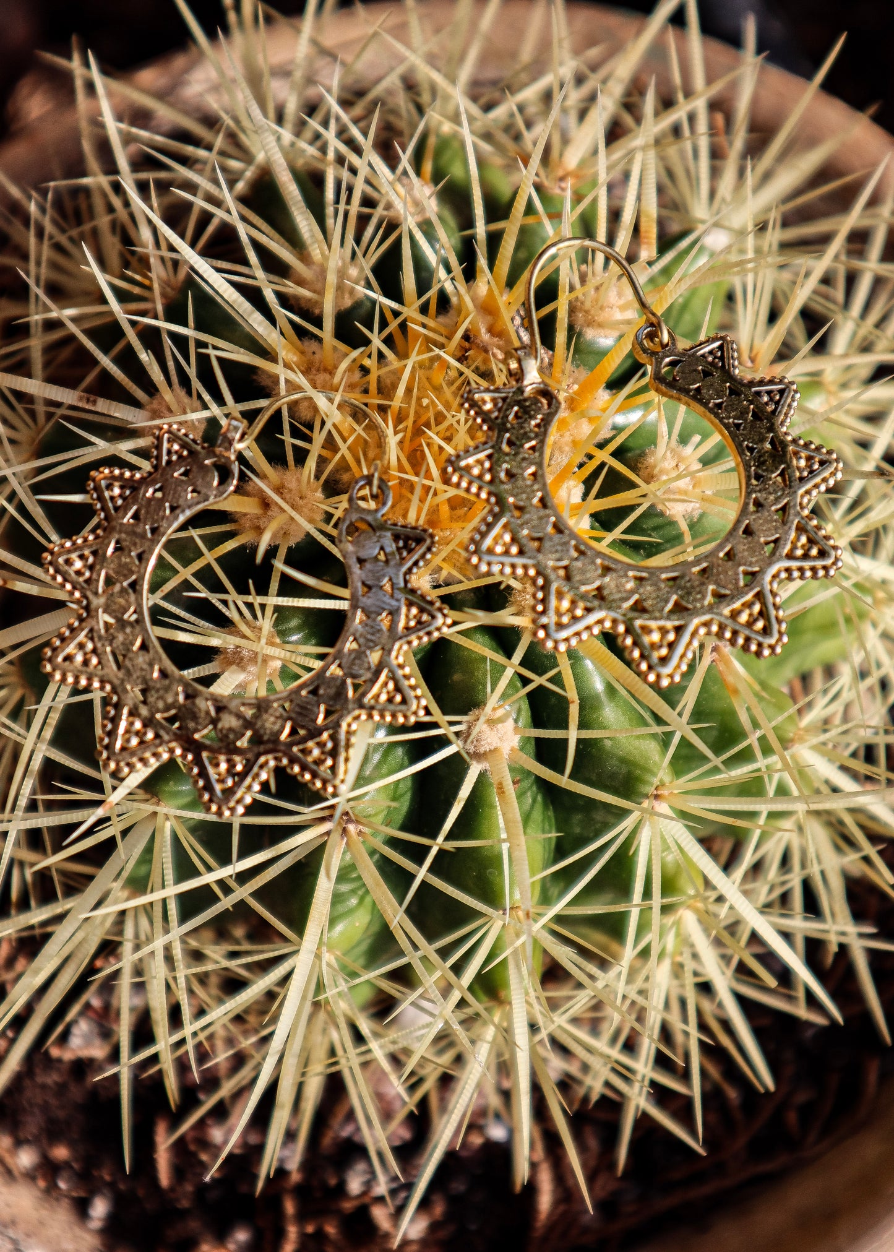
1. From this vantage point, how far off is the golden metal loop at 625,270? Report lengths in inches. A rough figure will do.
roughly 6 inches
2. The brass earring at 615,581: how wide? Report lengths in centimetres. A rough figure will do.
roughly 4 centimetres
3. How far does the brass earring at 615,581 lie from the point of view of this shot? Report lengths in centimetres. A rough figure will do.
roughly 15 centimetres
